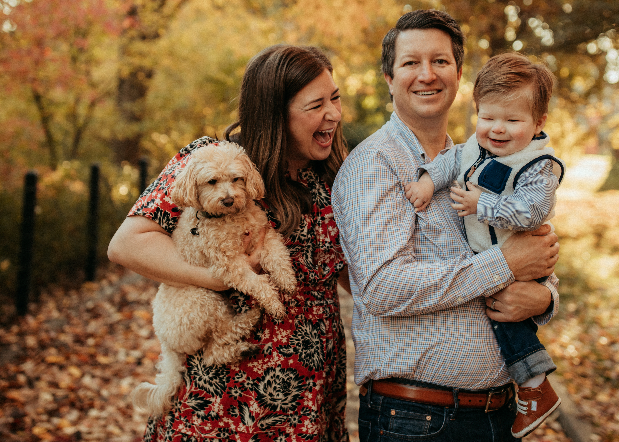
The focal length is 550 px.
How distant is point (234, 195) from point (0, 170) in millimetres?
6747

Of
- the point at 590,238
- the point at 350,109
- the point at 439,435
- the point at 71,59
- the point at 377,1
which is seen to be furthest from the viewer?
the point at 350,109

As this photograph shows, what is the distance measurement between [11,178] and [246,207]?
22.0ft

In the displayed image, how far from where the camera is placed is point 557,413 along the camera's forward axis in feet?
16.4

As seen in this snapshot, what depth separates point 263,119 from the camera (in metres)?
2.24

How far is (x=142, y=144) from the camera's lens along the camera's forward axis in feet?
43.1

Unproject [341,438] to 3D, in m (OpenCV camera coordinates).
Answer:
(0.16, 1.02, 2.61)

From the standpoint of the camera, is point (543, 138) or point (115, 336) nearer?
point (543, 138)

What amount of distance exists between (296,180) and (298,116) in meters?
0.30

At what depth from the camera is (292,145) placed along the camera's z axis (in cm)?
232

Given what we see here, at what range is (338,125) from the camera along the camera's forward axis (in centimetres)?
244

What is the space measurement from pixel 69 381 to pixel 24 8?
4855mm

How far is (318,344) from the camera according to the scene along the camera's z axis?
2.32m

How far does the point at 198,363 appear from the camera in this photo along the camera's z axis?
232cm

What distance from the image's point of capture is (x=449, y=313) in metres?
1.92

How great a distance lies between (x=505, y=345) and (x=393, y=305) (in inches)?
19.4

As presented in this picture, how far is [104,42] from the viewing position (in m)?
10.0

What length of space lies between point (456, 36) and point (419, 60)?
0.24 meters

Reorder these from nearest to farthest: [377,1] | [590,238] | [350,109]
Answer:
[377,1]
[590,238]
[350,109]

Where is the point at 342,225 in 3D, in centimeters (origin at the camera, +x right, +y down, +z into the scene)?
(13, 1, 207)

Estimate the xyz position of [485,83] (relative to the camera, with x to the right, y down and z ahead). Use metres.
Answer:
(0.71, -0.56, 2.14)

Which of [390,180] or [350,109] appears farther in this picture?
[350,109]
